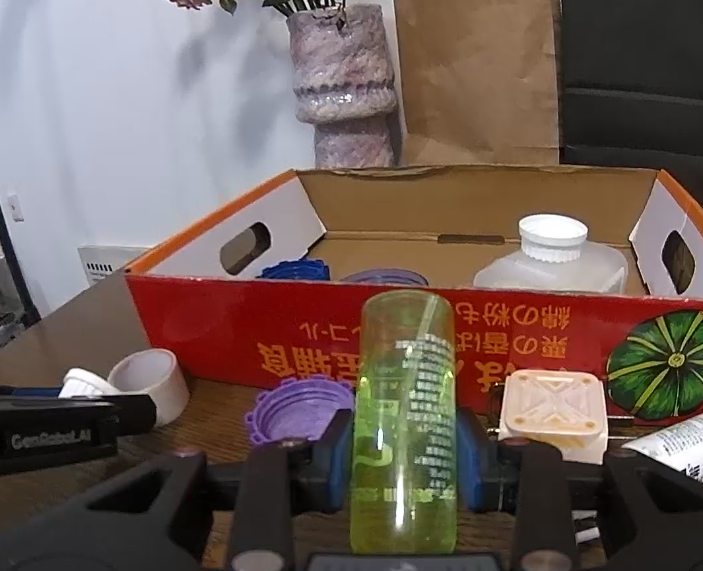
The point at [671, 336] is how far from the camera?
I'd say 17.1 cm.
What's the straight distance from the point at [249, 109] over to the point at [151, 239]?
My estimate is 43.3 cm.
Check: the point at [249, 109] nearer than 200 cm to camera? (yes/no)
yes
